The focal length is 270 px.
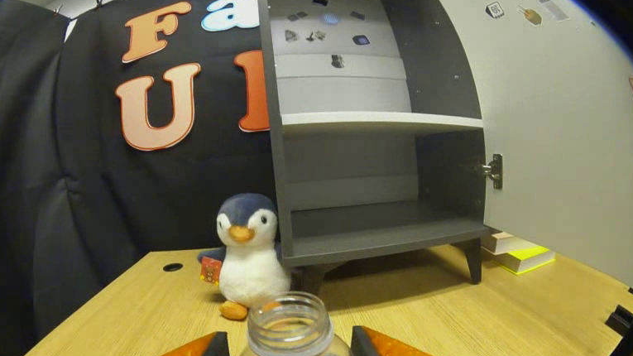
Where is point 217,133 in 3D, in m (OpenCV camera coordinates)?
(-0.288, -0.157, 0.738)

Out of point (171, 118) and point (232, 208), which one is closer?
point (232, 208)

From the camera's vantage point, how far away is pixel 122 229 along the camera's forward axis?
0.73 m

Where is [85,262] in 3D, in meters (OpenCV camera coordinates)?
(-0.795, 0.298, 0.611)

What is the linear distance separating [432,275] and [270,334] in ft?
1.58

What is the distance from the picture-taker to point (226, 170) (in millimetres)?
747

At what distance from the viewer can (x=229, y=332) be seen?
0.32m

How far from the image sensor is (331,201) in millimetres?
606

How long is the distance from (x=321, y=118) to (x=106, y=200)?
2.765 ft

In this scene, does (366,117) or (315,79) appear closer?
(366,117)

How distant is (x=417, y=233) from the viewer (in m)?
0.39

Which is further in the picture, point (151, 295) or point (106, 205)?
point (106, 205)

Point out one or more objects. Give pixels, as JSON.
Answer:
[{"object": "counter", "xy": [500, 319]}]

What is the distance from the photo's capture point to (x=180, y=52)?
2.355 ft

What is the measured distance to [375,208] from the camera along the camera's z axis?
0.57 meters

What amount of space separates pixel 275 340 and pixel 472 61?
20.38 inches

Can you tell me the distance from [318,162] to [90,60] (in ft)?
3.25

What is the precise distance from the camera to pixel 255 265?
371 millimetres
